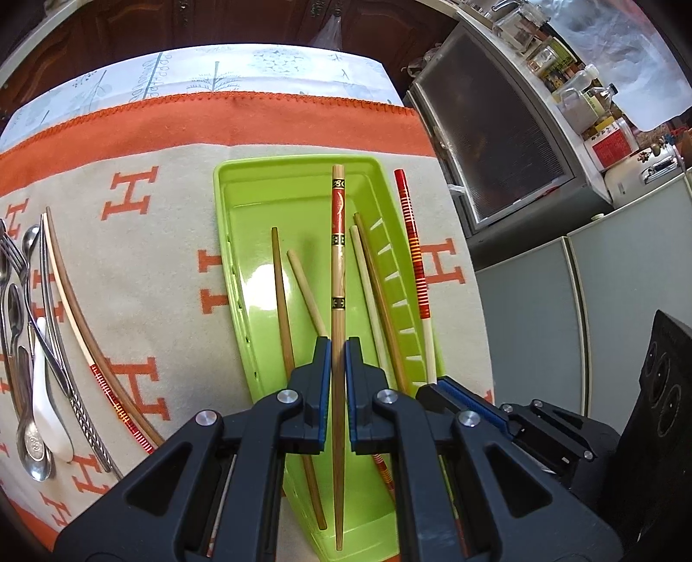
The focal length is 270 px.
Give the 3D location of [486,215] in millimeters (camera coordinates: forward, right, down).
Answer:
(569, 359, -137)

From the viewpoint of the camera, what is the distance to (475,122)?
545mm

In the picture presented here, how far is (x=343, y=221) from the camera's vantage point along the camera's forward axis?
132 millimetres

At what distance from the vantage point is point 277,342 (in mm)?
170

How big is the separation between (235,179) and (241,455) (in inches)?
6.17

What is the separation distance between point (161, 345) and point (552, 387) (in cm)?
66.2

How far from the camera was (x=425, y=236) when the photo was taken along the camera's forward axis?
0.234 m

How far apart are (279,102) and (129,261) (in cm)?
20.5

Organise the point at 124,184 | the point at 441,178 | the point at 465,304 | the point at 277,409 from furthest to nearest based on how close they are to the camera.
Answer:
the point at 441,178, the point at 465,304, the point at 124,184, the point at 277,409

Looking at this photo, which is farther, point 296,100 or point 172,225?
point 296,100

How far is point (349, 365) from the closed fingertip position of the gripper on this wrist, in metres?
0.032

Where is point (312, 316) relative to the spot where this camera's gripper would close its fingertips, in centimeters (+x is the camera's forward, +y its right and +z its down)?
(5.1, -1.8, -0.4)

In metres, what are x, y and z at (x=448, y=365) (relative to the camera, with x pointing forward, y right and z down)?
(0.205, 0.093, 0.080)

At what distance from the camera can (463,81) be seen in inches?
21.26

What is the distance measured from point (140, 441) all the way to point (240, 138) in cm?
25.6

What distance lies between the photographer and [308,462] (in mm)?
150

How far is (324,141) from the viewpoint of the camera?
0.759ft

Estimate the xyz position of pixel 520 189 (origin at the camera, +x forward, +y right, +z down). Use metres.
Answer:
(0.470, 0.400, -0.182)

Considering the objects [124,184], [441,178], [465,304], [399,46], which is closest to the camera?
[124,184]

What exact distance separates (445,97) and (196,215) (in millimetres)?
768

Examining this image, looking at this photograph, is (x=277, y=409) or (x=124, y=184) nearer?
(x=277, y=409)

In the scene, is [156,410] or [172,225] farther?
[172,225]

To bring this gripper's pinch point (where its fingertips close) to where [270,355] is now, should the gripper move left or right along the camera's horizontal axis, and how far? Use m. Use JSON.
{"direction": "left", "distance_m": 0.045}

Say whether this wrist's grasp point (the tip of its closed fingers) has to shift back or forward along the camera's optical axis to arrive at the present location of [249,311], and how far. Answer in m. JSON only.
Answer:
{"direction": "forward", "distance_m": 0.039}

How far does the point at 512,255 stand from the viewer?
1.931 ft

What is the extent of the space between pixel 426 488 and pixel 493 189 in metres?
0.654

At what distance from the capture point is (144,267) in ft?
0.499
